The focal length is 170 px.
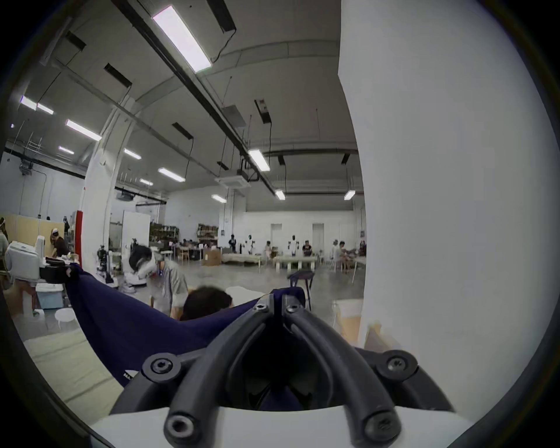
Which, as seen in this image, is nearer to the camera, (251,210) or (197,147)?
(197,147)

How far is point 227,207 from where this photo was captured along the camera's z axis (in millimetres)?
9040

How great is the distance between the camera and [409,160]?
493 mm

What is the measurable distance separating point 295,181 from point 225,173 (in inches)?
196.85

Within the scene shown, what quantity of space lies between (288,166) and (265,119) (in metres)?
3.668

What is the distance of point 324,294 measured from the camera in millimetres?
3611

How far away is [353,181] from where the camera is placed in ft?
29.042

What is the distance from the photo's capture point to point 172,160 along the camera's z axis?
264.71 inches

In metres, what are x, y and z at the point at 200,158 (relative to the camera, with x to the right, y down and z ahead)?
(-3.913, -3.255, 7.203)

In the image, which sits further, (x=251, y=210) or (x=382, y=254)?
(x=251, y=210)

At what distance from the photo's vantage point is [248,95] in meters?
3.822

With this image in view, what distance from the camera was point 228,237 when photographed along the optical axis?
8735 mm

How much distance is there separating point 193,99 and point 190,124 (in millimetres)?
1352

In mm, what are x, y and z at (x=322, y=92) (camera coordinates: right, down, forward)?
(1193, -3716, 3610)

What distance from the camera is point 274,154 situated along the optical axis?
4439 mm

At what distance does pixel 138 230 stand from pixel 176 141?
4051 millimetres

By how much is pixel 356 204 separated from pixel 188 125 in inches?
341.58

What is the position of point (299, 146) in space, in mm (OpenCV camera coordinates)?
(798, -3169, 6236)

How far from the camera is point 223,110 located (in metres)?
4.344

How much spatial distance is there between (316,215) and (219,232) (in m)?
5.363

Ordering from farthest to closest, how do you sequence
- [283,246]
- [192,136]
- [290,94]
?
[283,246], [192,136], [290,94]

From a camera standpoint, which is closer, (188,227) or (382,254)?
(382,254)

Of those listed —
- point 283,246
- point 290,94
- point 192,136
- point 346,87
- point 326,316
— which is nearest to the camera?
point 346,87
